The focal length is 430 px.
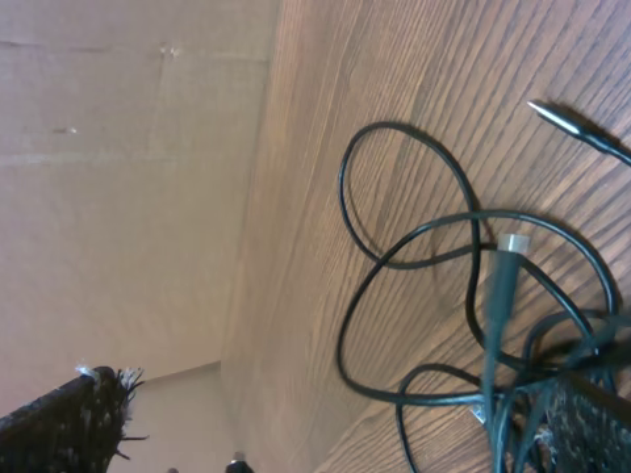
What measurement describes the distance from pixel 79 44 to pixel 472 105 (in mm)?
389

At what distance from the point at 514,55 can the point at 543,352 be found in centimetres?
16.3

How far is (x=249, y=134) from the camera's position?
1.939 ft

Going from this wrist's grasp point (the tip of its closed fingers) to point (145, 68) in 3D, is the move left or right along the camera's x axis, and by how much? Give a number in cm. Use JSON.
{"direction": "left", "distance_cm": 19.0}

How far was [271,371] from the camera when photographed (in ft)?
2.335

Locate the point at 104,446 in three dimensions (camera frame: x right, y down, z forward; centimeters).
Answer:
(-4.1, 4.1, 8.6)

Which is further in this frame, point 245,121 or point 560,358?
point 245,121

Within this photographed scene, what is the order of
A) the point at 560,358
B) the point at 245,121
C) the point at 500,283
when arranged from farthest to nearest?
the point at 245,121 → the point at 500,283 → the point at 560,358

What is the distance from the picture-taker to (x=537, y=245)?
22.3 centimetres

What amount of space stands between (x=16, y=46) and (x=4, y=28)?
0.057 ft

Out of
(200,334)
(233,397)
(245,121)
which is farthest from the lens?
(233,397)

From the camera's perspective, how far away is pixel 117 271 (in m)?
0.706

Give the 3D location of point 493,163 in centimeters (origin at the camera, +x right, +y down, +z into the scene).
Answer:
(10.4, -4.2, 24.1)

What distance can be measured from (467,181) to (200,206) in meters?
0.482

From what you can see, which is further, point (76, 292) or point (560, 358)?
point (76, 292)

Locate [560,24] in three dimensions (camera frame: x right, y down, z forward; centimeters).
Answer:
(11.6, -10.1, 19.3)

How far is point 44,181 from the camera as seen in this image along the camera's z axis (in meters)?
0.535

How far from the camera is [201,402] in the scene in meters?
1.101

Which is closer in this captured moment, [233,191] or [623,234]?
[623,234]

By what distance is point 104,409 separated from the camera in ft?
0.280

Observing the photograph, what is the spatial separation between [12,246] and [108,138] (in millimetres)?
214

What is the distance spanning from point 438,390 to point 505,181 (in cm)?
17.2

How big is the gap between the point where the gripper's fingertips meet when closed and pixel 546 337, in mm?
181

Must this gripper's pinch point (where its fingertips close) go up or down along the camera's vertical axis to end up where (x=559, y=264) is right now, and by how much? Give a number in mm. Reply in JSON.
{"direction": "up", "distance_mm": 20}

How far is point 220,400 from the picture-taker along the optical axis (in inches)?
43.87

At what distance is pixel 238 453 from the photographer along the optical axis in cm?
99.3

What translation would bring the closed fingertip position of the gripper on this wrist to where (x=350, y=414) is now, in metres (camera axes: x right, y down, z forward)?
(0.033, 0.161, 0.373)
